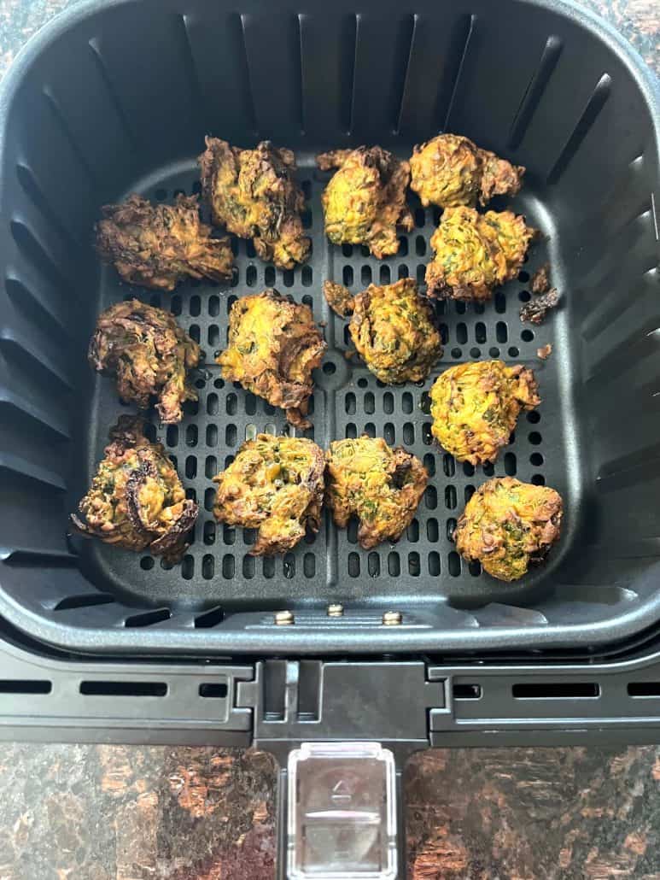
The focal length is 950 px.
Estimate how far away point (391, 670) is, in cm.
31.7
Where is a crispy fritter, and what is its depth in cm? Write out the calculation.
Pixel: (137, 496)
Edge pixels: (116, 424), (156, 554)
Apparent span = √((156 - 116)² + (554 - 424)²) = 136 px
Physical span ≈ 5.8 cm
Depth = focal length × physical span / apparent span = 950 × 5.8 / 136 = 40.5 cm
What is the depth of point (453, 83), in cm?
43.0
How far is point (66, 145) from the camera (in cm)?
41.6
